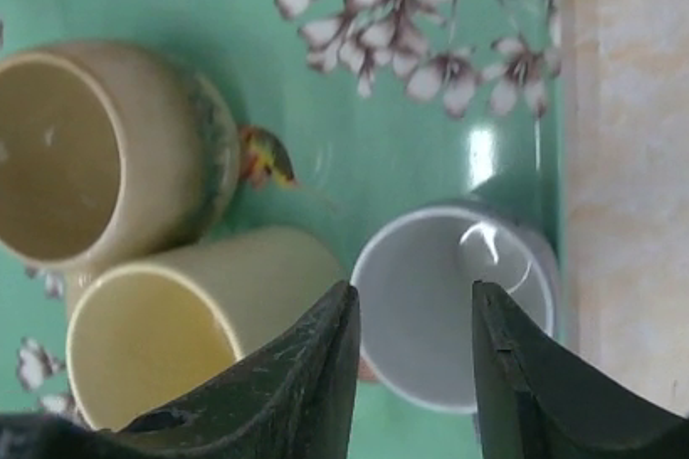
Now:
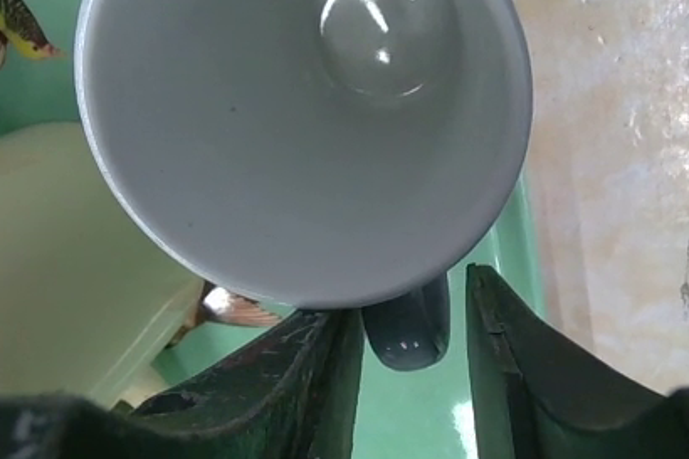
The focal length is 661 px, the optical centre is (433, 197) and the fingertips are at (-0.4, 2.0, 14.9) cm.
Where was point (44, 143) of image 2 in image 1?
[271, 238]
